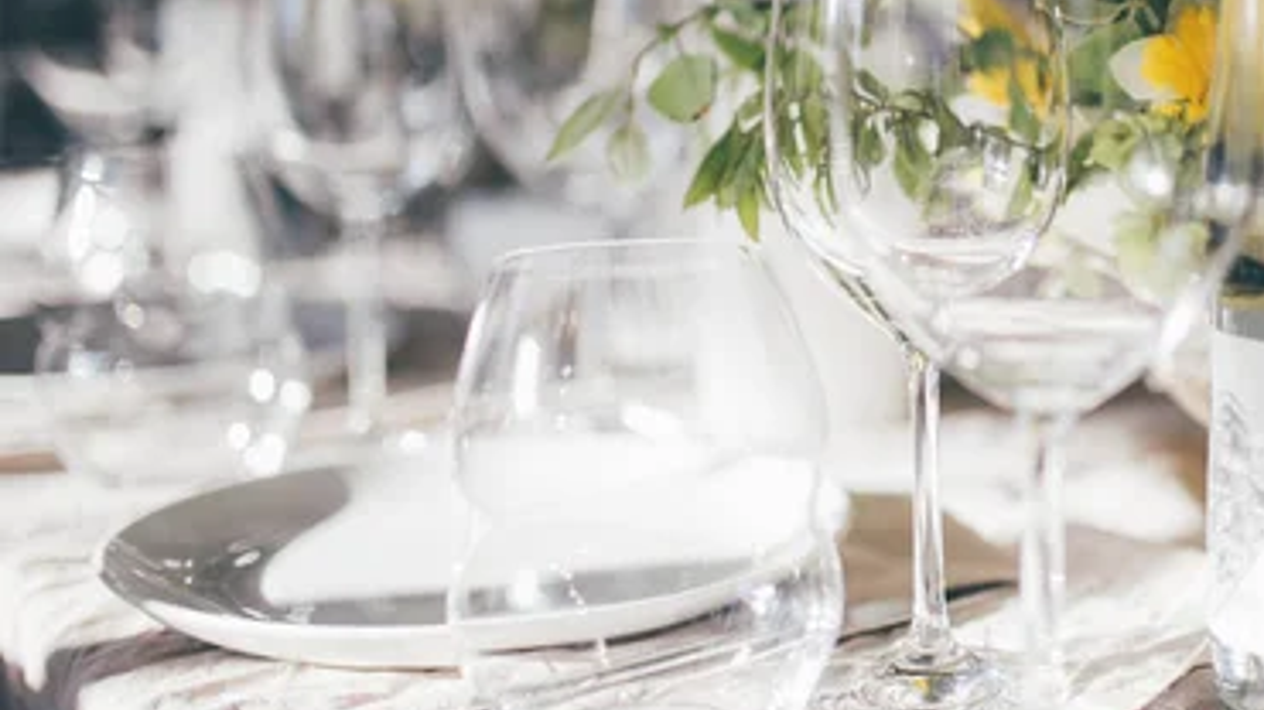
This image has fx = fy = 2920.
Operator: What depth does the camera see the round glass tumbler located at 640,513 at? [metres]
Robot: 0.707 metres, roughly.
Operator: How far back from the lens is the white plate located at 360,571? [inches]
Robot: I'd estimate 30.1 inches.
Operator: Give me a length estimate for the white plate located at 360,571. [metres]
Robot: I'd say 0.193 metres.
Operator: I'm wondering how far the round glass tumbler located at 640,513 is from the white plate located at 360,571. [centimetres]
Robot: 10.1 centimetres or so.
